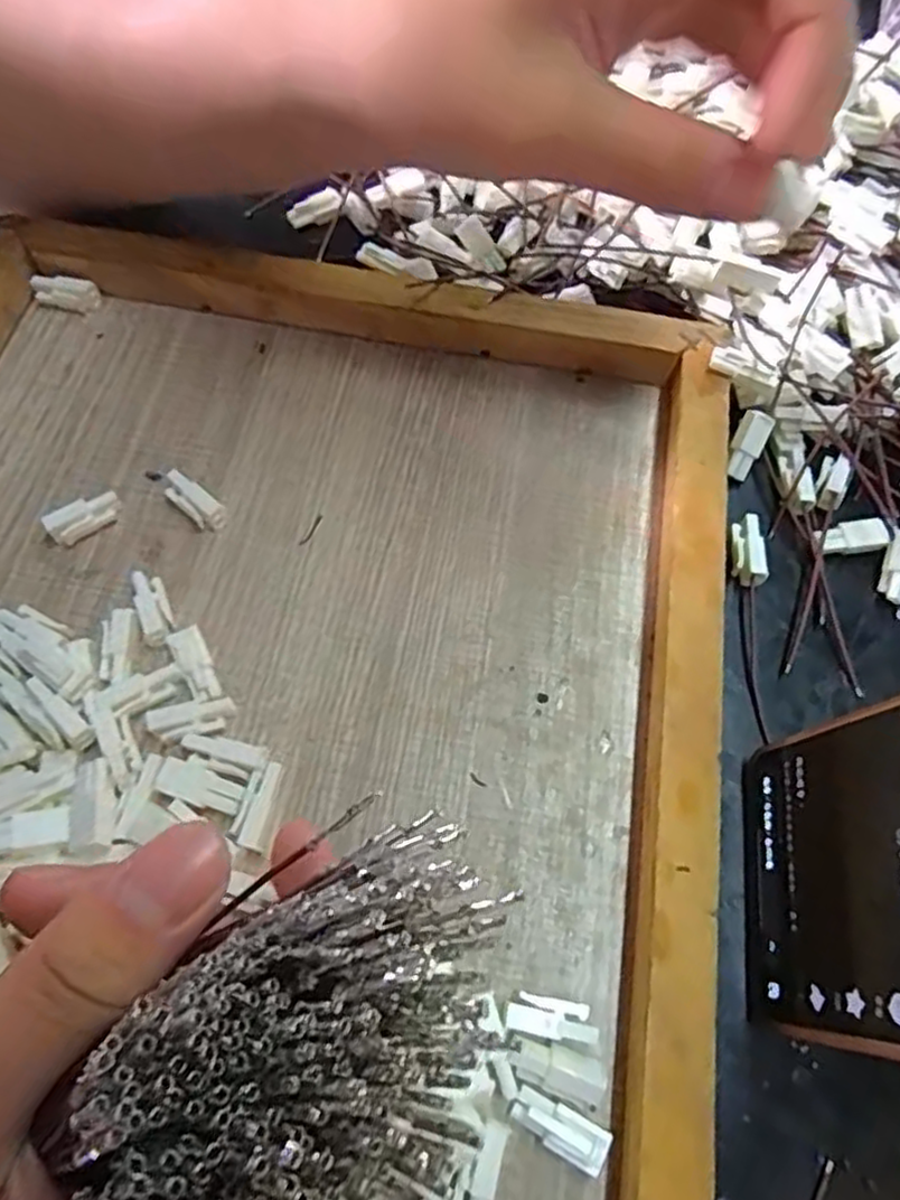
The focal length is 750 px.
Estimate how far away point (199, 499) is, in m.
0.263
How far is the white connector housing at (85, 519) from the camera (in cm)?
26.3
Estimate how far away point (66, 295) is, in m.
0.304
